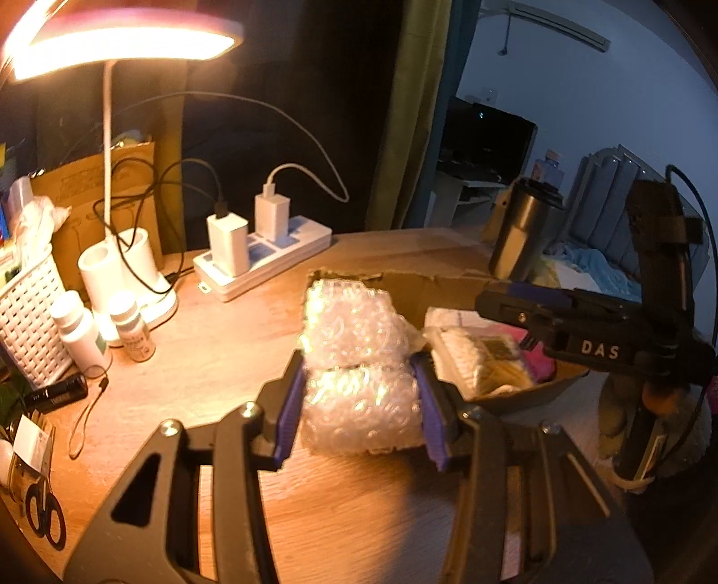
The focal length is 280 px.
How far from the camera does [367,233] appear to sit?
46.0 centimetres

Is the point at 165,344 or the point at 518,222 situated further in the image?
the point at 518,222

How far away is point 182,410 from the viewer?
172 millimetres

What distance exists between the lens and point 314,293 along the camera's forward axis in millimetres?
107

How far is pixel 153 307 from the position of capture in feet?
0.749

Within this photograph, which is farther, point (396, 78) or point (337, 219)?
point (337, 219)

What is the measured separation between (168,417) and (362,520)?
0.164m

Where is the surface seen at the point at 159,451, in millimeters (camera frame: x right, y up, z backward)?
(-55, -45, -52)

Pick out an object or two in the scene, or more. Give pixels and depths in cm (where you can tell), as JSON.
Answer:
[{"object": "open cardboard box", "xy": [453, 280], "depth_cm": 25.6}, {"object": "white basket", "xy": [27, 306]}, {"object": "lit desk lamp", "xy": [125, 43]}]

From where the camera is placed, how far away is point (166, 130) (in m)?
0.267

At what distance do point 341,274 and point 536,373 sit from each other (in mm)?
211

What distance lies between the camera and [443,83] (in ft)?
2.448

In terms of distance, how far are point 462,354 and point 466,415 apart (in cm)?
13.9

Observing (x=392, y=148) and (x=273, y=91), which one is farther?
(x=392, y=148)

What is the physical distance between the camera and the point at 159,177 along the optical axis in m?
0.299

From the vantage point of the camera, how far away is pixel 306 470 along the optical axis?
0.531 ft

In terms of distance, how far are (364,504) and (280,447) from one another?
0.430 ft

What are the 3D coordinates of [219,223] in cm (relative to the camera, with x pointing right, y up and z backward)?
(-13.8, 6.7, -24.7)
